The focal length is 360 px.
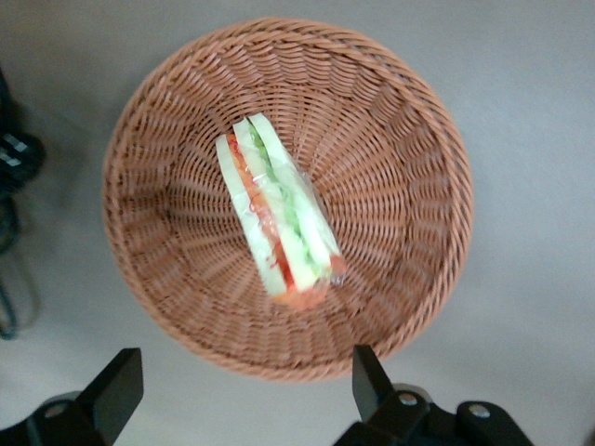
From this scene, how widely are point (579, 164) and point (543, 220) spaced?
0.053 m

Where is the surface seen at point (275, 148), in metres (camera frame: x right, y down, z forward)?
(-0.017, -0.057, 0.258)

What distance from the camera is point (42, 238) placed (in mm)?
365

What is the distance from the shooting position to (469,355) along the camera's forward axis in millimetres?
362

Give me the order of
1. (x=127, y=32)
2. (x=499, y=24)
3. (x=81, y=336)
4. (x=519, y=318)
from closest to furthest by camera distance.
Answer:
(x=499, y=24)
(x=127, y=32)
(x=519, y=318)
(x=81, y=336)

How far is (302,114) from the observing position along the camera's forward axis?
296 mm

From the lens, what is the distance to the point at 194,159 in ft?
1.035

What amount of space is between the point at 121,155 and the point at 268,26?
145 mm

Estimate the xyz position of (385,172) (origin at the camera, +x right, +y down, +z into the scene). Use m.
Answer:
(0.072, -0.047, 0.305)

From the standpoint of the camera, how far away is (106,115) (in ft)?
1.064

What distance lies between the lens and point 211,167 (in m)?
0.315

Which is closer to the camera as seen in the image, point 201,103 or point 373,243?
point 201,103

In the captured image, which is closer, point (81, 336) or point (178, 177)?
point (178, 177)

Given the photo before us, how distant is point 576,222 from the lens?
317mm

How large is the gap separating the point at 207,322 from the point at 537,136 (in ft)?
1.092

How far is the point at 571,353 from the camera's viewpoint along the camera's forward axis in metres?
0.353

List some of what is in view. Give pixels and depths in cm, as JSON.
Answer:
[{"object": "small wrapped triangle sandwich", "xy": [277, 216], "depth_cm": 23.1}]

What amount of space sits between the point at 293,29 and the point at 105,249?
275 mm
